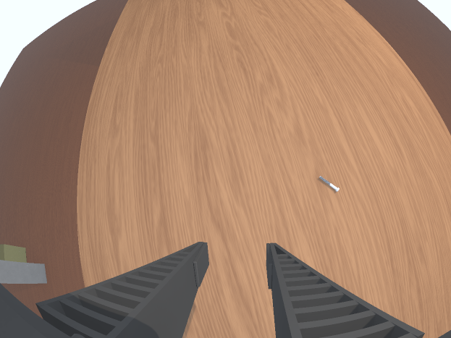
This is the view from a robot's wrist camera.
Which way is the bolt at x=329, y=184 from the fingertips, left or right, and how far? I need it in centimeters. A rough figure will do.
Right: 9 cm
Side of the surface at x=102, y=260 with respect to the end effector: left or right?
Left
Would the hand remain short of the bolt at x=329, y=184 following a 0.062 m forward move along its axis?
Yes
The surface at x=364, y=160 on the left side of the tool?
No
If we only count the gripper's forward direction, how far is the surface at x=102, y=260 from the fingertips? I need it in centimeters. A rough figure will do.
8 cm
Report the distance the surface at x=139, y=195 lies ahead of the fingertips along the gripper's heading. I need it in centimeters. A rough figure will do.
11 cm
